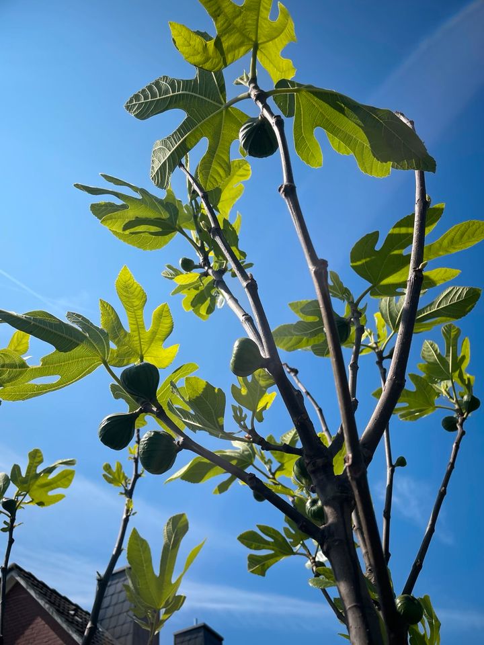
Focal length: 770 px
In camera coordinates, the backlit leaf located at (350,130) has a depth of 679 millimetres.
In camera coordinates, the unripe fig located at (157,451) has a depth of 638 millimetres.
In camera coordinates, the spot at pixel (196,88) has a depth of 688 millimetres.
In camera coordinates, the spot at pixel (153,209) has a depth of 796 millimetres.
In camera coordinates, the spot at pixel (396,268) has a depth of 726 millimetres.
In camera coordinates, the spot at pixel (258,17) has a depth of 656 millimetres.
